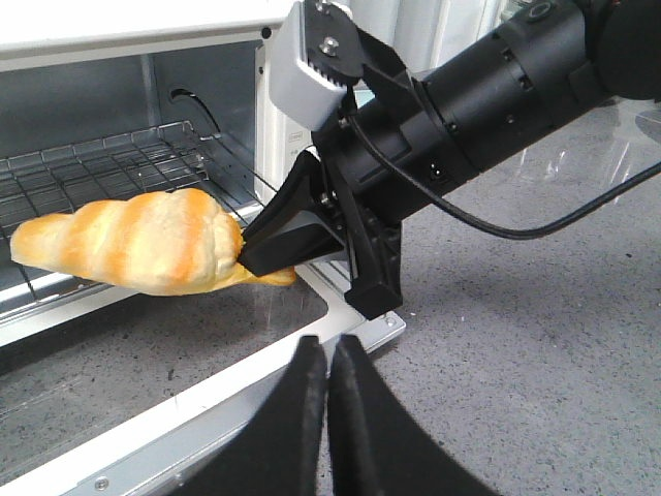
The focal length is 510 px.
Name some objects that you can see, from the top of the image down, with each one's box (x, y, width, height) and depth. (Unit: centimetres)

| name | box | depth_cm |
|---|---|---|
| white toaster oven | [0, 0, 404, 495] | 33.1 |
| black wire rack | [0, 121, 273, 203] | 51.2 |

